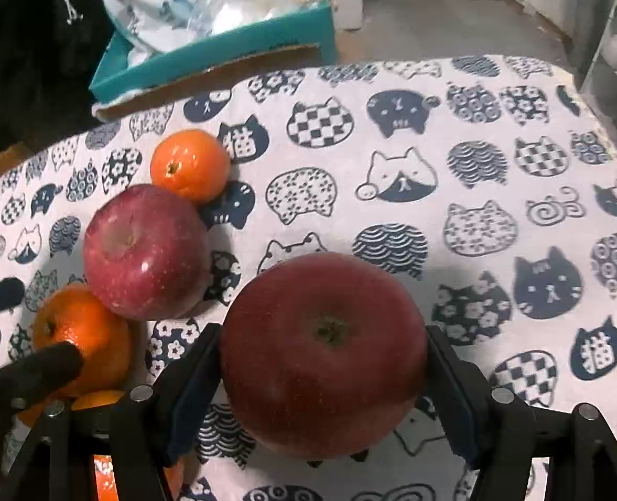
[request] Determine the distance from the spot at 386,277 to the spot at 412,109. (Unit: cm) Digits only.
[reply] 13.3
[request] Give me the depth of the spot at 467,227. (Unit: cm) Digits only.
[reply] 16.0
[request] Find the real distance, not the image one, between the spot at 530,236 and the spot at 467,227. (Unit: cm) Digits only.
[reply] 3.7
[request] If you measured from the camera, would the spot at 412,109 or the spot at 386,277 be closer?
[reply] spot at 386,277
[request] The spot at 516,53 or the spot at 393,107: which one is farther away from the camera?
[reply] spot at 516,53
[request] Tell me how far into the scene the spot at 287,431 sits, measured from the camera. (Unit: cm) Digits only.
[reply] 8.4
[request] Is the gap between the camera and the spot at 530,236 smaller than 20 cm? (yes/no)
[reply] yes
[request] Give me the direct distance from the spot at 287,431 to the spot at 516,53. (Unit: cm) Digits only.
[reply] 126.3
